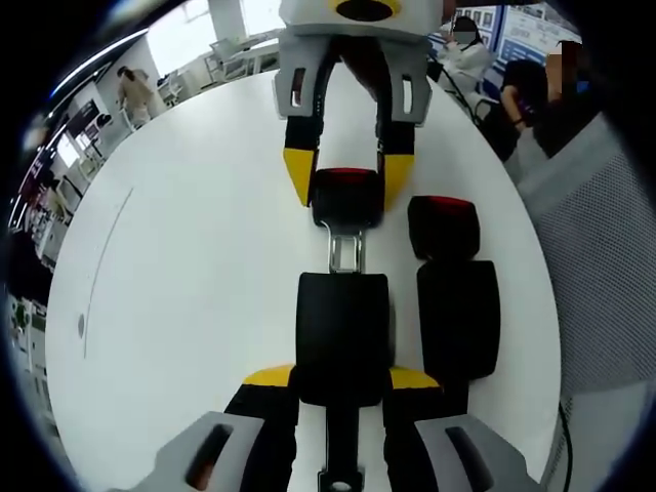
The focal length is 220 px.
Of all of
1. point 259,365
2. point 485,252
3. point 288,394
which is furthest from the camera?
point 485,252

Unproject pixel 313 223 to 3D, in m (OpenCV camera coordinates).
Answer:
(-0.019, -0.030, 0.171)

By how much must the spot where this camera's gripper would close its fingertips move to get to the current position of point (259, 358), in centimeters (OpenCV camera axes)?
(-5.6, 0.7, 1.6)

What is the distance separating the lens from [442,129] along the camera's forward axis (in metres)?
0.229

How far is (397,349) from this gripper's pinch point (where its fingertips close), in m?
0.039

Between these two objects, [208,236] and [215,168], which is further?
[215,168]

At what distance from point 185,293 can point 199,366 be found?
0.205 feet

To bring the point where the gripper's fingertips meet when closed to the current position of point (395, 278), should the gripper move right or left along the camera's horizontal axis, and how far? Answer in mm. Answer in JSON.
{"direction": "right", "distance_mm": 38}

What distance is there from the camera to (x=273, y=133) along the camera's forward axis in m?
0.228

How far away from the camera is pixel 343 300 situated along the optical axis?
0.112m

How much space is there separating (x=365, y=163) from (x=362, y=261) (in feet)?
0.347

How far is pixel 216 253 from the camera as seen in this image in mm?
164

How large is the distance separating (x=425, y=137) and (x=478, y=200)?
0.340 ft

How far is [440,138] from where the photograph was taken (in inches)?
8.62

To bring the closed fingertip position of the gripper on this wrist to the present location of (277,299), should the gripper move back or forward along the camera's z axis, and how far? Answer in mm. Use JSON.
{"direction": "forward", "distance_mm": 32}

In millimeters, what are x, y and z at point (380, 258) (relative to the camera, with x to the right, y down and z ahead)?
(32, -2, 157)

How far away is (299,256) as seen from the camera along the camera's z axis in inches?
6.30

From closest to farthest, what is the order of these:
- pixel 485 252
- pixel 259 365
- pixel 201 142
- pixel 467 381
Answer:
1. pixel 467 381
2. pixel 259 365
3. pixel 485 252
4. pixel 201 142

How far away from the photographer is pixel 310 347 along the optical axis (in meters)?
0.104

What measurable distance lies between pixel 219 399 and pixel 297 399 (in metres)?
0.076

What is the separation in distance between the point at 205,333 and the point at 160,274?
3.34 inches

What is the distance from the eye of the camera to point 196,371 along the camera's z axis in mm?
126

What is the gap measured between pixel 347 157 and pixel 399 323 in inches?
6.43

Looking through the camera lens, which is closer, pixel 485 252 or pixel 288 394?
pixel 288 394

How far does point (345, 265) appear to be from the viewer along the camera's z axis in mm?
155

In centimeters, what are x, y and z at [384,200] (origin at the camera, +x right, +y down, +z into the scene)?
(3.7, -4.7, 16.0)

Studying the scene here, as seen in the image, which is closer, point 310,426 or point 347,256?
point 310,426
